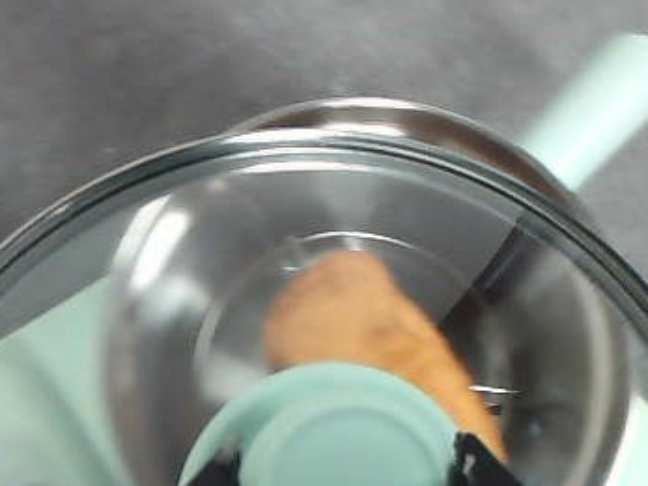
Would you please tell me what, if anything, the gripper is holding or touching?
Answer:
The gripper appears to be holding the round mint-green knob of a clear lid.
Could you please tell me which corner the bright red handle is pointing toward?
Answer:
The handle is actually pale mint green; it points to the top right.
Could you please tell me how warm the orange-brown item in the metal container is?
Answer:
I'm sorry, but its temperature can't be told from a photo.
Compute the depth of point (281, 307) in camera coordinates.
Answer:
~17.9 centimeters
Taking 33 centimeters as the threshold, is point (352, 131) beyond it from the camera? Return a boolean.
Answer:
False
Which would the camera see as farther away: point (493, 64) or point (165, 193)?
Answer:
Point (493, 64)
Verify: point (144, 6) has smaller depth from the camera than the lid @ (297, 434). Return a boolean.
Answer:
False
